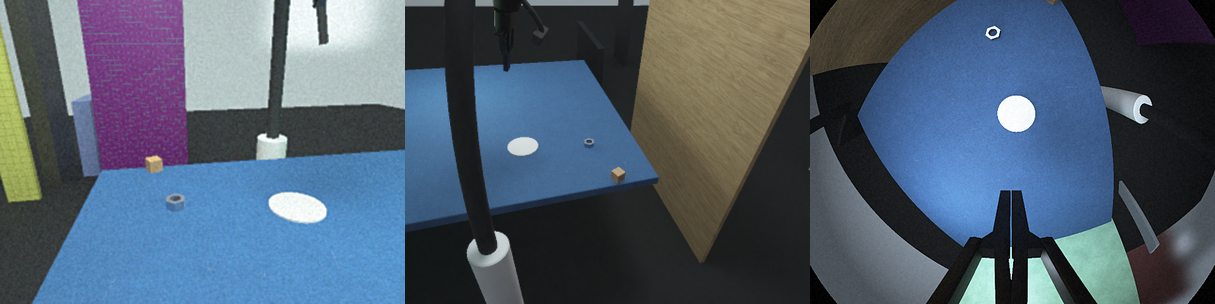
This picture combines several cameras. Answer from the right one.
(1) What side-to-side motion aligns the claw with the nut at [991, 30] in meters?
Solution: left: 0.05
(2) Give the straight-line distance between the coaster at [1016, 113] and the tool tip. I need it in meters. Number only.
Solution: 0.27
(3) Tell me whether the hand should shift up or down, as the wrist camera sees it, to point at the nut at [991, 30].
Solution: up
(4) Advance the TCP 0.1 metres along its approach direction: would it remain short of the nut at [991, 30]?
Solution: yes
